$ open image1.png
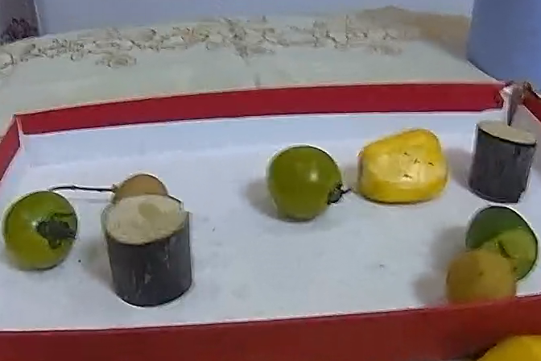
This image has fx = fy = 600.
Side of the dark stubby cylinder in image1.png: left.
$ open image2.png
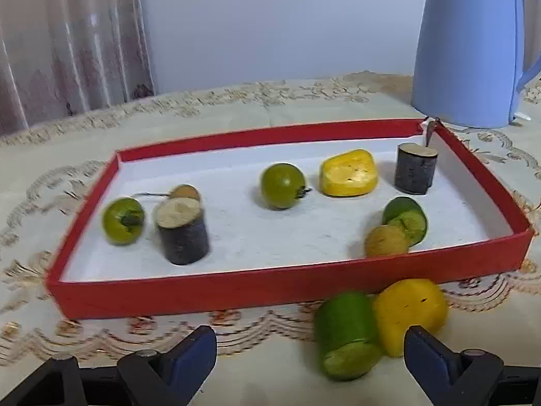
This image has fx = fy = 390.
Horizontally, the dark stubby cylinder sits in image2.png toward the left.
